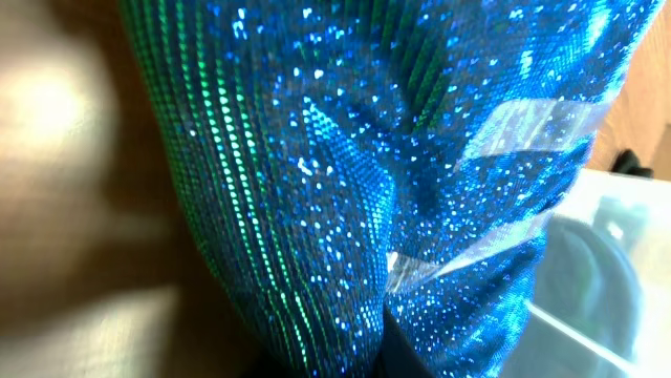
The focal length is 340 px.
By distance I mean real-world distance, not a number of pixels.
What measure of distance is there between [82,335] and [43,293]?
0.015m

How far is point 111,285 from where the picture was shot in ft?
0.262

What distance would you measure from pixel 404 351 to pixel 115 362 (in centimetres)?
7.4

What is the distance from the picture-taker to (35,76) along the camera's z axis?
61 mm

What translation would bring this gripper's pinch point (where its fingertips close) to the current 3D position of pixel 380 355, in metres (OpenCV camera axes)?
(0.009, -0.003, -0.032)

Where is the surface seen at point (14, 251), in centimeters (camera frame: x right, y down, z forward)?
(-6.2, 1.2, 6.5)

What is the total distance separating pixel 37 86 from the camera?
6.2cm

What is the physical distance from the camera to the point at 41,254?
6.8 centimetres

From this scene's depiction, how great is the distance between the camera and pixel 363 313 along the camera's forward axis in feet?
0.238

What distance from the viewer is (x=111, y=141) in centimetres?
7.2

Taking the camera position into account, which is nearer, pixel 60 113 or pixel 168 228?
pixel 60 113

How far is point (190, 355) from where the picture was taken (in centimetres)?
9.9

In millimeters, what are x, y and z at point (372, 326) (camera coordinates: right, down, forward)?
(7, 28, 71)

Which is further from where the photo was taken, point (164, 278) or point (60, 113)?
point (164, 278)

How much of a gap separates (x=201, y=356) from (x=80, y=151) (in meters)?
0.068

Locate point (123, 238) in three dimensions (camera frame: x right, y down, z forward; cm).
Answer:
(-5.0, 1.1, 7.9)

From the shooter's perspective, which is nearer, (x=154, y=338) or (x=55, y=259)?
(x=55, y=259)

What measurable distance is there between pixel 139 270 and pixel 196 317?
0.024 meters

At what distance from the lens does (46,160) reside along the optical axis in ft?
0.213

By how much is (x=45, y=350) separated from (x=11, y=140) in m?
0.047

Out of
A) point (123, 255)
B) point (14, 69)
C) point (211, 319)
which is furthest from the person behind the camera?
point (211, 319)

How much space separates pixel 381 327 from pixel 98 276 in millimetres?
65

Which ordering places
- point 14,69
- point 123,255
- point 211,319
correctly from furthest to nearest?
point 211,319 → point 123,255 → point 14,69

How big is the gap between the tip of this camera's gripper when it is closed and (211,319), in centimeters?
3.8

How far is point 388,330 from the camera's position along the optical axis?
0.234 feet
